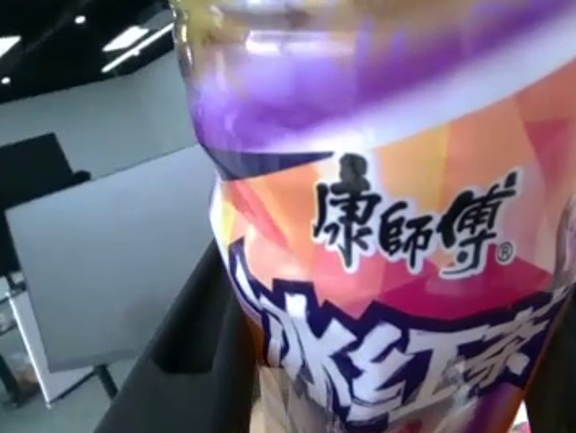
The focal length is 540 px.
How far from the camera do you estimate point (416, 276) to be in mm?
67

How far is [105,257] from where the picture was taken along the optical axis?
0.899m

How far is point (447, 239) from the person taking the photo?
6.5cm

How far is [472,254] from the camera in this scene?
0.217ft

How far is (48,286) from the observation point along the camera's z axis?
0.969 metres

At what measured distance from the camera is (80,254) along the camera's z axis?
0.919 m

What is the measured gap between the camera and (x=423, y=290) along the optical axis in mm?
68

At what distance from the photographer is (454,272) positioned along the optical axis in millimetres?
67

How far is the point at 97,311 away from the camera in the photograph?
0.926 meters
